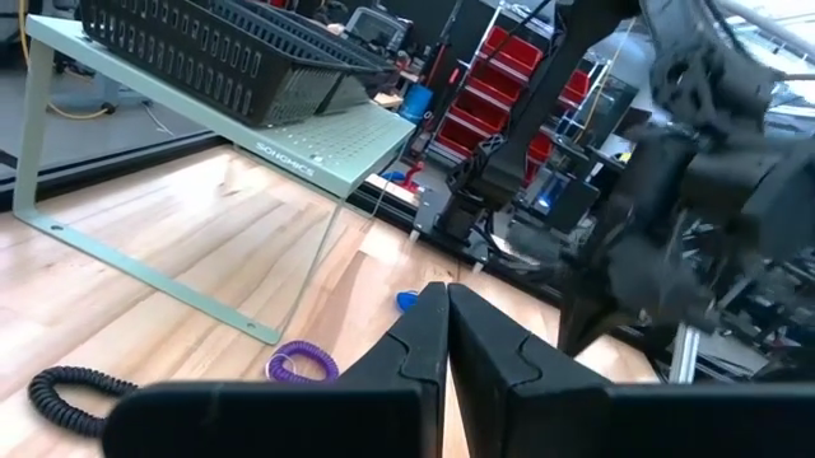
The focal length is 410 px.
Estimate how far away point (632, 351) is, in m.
0.630
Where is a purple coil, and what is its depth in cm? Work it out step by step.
Position in the image: (298, 347)
Edge pixels: (268, 361), (334, 361)
Size in pixels = 334 − 268 = 66 px
Physical size ≈ 5.1 cm
Distance = focal length × physical size / size in pixels = 410 × 5.1 / 66 = 31.7 cm
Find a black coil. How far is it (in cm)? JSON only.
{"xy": [71, 419], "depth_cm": 21.3}
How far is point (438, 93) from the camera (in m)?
3.743
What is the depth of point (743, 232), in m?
0.257
